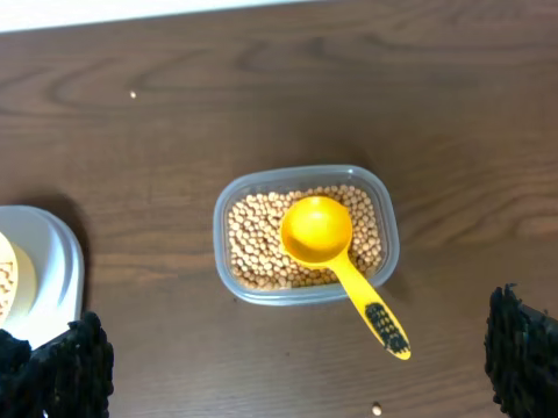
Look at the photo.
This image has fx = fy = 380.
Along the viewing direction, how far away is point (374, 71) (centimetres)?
46.7
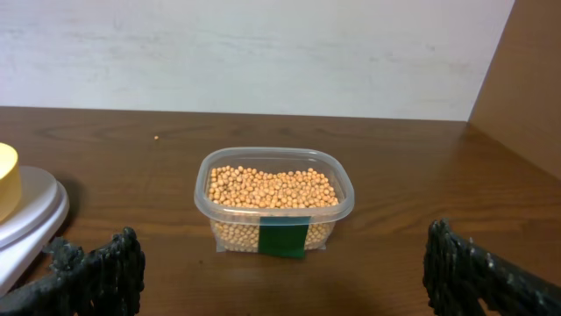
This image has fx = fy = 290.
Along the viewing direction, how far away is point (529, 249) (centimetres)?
32.9
